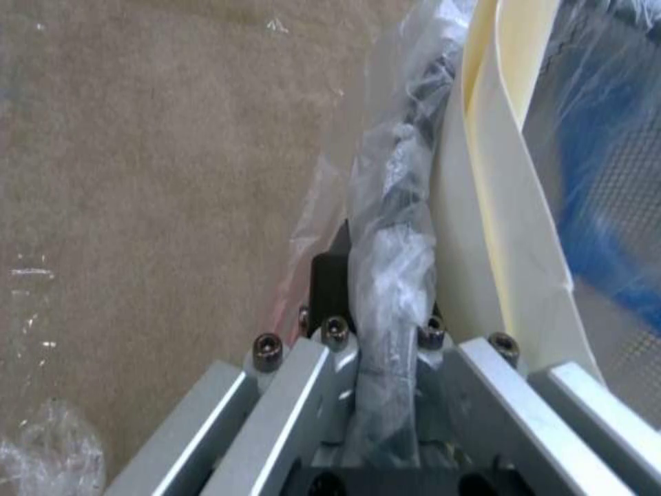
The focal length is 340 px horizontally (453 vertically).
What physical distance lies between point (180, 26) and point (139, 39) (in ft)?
0.28

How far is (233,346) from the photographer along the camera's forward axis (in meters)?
0.47

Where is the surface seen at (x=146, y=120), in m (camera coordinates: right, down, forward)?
(-0.301, -0.156, 0.550)

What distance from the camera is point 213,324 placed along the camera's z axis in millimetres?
474

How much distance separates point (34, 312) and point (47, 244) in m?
0.07

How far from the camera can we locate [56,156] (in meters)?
0.47

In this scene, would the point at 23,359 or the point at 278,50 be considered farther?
the point at 278,50

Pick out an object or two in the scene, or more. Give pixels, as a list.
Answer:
- cream paper (496,207)

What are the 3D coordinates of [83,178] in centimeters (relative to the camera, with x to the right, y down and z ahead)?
(-35.1, -7.4, 47.7)

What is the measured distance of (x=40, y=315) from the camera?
400 mm

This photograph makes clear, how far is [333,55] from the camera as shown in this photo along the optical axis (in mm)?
822

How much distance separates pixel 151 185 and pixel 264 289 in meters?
0.21

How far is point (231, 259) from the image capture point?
518 mm

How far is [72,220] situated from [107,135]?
0.12 metres

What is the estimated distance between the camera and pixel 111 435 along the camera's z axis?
0.39 meters

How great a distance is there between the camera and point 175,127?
0.56 m

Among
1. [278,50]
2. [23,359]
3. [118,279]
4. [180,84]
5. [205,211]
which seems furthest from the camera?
[278,50]

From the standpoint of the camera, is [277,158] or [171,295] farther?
[277,158]
